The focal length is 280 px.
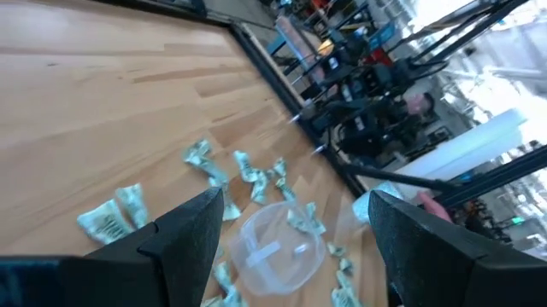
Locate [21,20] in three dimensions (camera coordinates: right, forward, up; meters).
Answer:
(-0.264, 0.286, 0.142)

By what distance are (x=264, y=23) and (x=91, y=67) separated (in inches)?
140.82

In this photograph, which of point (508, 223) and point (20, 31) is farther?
point (508, 223)

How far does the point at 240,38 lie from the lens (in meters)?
0.761

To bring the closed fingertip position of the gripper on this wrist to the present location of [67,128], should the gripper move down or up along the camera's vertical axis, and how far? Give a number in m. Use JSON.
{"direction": "up", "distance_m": 0.045}

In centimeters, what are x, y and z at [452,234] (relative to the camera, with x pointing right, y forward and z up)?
(4.5, 7.0, -2.0)

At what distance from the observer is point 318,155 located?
2.463 ft

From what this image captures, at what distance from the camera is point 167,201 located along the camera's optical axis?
0.299 m

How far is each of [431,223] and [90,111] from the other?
32.4 centimetres

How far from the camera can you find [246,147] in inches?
19.20

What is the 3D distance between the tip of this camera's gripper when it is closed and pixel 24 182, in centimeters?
22.6

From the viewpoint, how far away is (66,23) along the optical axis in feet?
1.078

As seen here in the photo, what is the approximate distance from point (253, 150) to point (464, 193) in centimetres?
55.6

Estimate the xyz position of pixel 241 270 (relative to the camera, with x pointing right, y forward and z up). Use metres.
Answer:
(-0.040, 0.322, -0.134)

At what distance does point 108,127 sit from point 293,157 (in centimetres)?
39.1

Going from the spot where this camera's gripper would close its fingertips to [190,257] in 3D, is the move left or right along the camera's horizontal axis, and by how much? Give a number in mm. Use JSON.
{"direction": "left", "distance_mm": 34}

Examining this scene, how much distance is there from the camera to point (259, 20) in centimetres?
342.4

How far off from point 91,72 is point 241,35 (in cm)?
53.0

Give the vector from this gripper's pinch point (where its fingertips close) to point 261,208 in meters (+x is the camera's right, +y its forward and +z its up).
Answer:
(-0.032, 0.311, -0.061)

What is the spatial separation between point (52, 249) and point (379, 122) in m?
0.575

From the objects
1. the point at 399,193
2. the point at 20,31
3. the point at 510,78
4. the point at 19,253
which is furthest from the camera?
the point at 510,78

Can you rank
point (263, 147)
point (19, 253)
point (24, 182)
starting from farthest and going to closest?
point (263, 147), point (24, 182), point (19, 253)

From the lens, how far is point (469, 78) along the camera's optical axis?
12.835 feet

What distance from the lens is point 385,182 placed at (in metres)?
0.718

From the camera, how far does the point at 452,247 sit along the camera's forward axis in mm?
66

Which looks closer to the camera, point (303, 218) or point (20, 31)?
point (20, 31)
